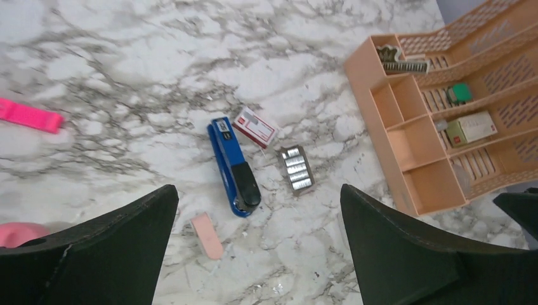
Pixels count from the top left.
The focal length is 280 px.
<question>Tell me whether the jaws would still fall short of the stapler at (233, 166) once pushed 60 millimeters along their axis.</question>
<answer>Yes.</answer>
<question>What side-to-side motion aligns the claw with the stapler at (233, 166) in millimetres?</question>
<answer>44 millimeters left.</answer>
